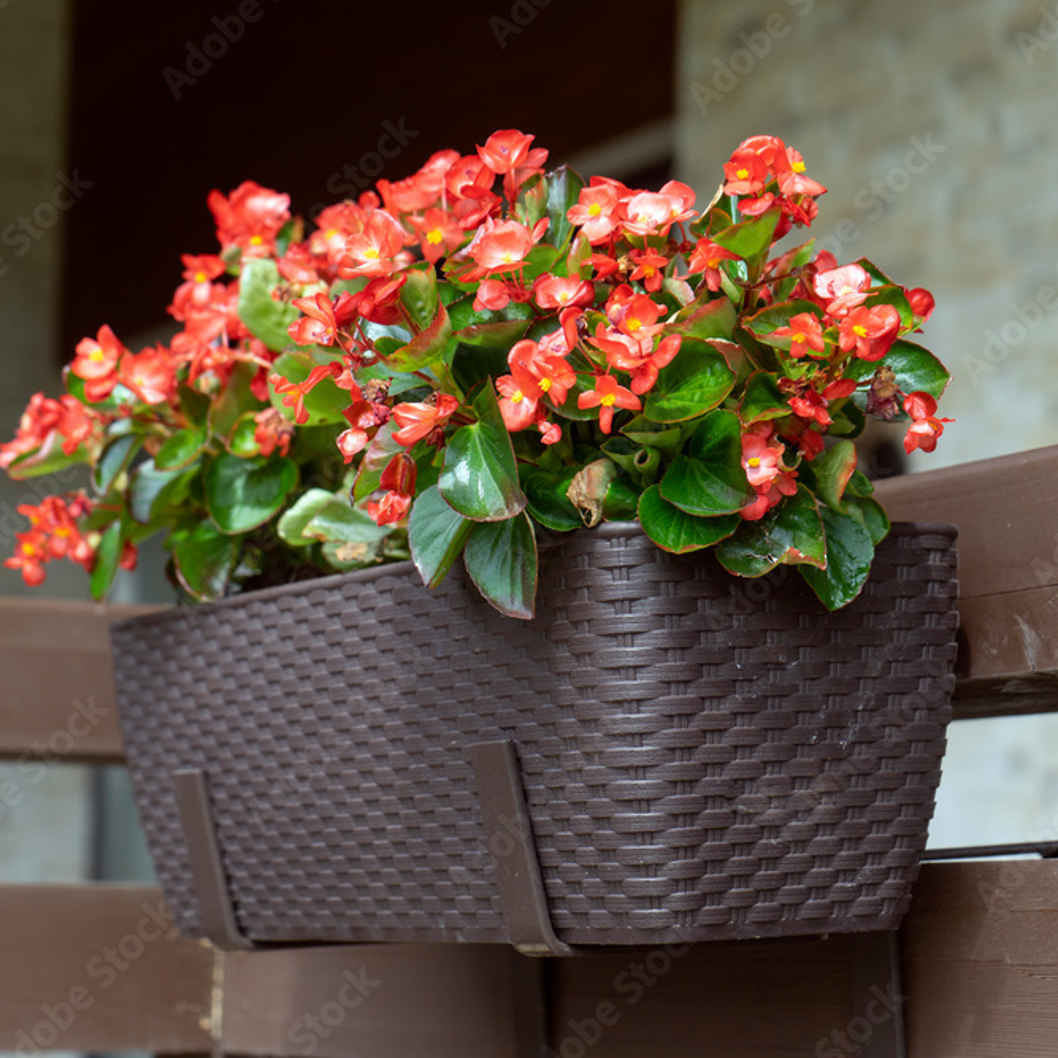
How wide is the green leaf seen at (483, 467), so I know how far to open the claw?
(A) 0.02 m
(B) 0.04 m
B
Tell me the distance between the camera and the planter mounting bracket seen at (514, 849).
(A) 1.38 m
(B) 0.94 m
A
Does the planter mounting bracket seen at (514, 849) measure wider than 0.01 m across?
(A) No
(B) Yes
B
